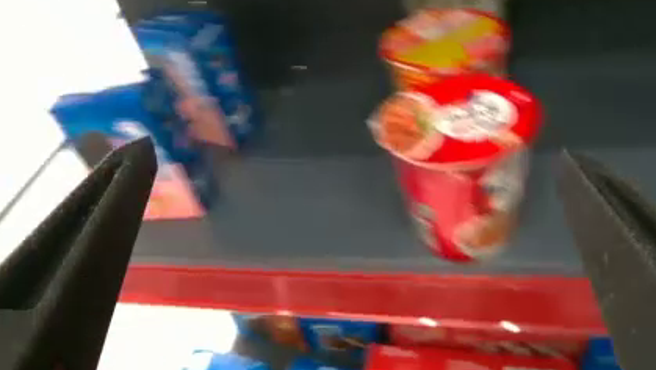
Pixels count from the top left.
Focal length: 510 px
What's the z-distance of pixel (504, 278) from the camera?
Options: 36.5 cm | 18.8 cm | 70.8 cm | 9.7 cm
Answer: 36.5 cm
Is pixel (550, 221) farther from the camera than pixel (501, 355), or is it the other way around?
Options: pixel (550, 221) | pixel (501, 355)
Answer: pixel (501, 355)
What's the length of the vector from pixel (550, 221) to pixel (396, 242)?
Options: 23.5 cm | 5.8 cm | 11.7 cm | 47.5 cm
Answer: 11.7 cm
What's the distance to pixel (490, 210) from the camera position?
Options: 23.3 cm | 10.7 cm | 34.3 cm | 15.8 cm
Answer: 34.3 cm
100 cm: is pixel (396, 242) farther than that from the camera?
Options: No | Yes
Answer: No
